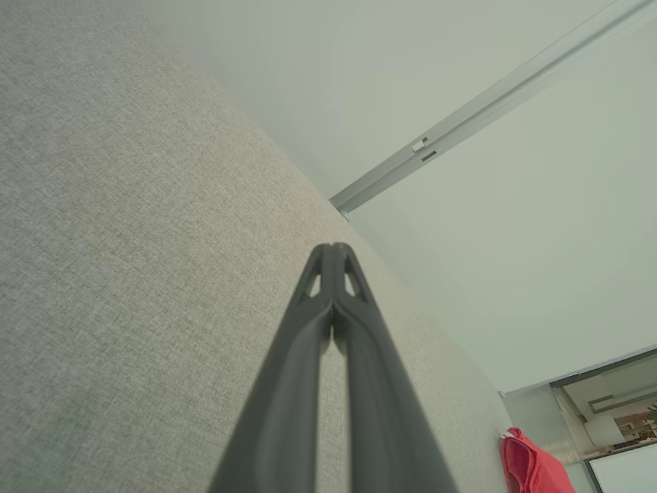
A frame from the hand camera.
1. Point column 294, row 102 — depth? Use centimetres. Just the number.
69.9
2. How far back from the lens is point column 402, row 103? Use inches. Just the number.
27.0
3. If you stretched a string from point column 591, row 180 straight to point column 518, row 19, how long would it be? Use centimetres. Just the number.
41.6
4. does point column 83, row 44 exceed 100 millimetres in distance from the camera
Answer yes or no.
yes
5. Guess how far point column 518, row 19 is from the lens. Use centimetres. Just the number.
58.3
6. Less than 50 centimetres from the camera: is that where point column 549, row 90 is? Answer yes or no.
no
